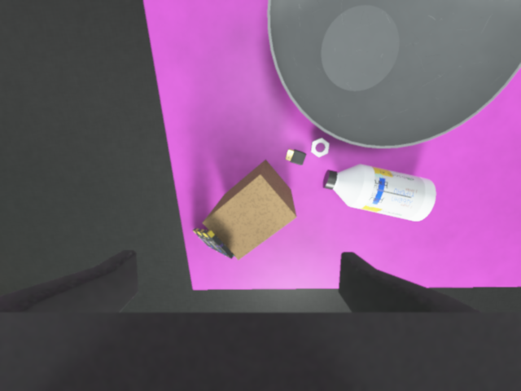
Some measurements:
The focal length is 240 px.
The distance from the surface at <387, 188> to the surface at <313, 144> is 4.9 inches.
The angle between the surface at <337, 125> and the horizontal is 65 degrees.
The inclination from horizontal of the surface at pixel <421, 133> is 78 degrees.
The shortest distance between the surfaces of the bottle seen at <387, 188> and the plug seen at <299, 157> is 1.5 inches.
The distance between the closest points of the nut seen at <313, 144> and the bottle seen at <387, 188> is 1.0 inches.
